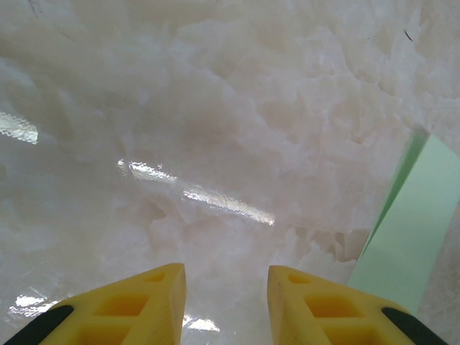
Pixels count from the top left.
How far do I shift left or right to line up with the green paper at (395, 264) (cm)? No need to be exact. Answer: 14 cm right, more or less.
